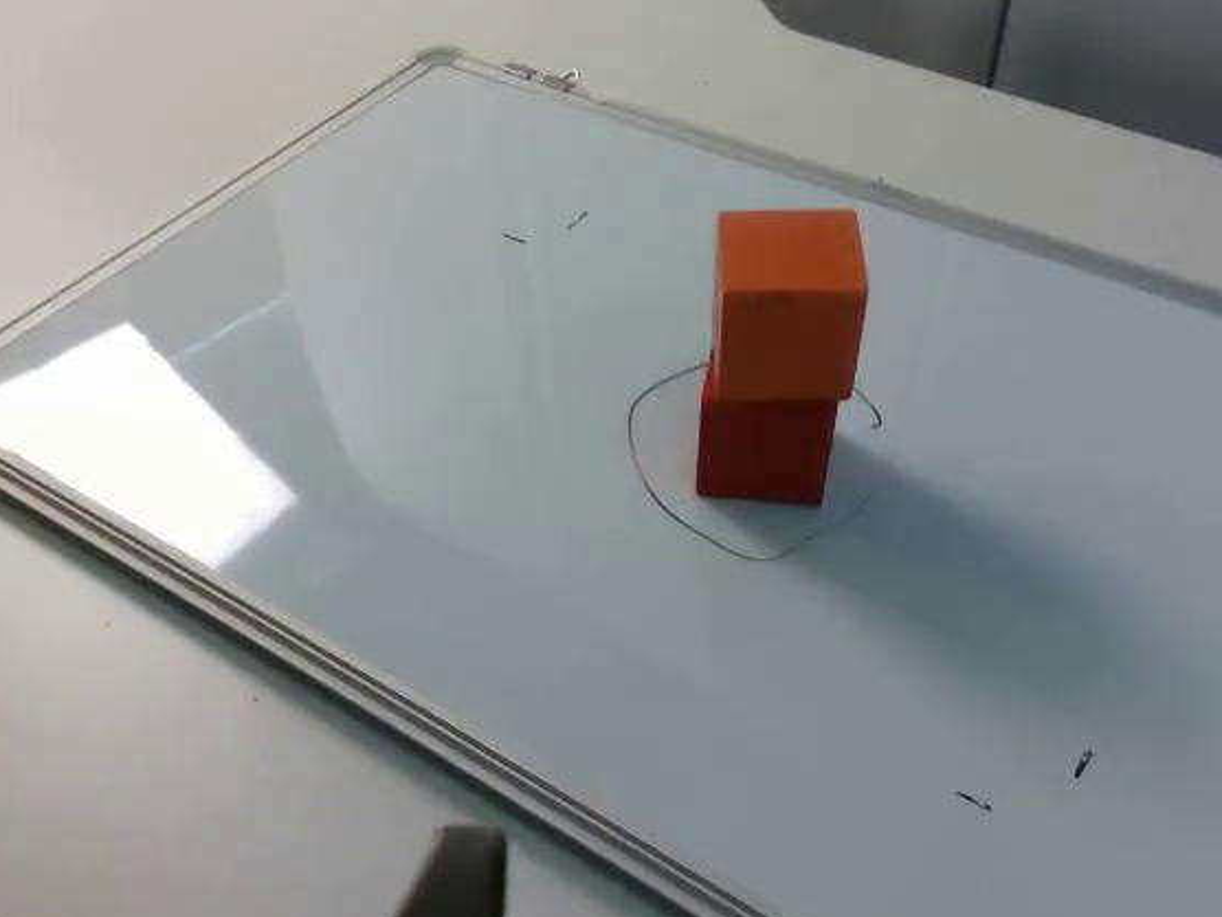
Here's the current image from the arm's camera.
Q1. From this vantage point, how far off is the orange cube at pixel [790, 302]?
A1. Its depth is about 46 cm.

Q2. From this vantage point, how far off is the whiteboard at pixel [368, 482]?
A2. Its depth is about 55 cm.

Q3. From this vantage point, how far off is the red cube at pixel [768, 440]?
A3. Its depth is about 51 cm.

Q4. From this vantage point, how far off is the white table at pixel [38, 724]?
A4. Its depth is about 49 cm.

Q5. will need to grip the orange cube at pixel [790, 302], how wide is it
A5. Just about 5 cm.

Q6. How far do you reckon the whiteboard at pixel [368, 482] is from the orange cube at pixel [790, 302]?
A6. They're about 19 cm apart.

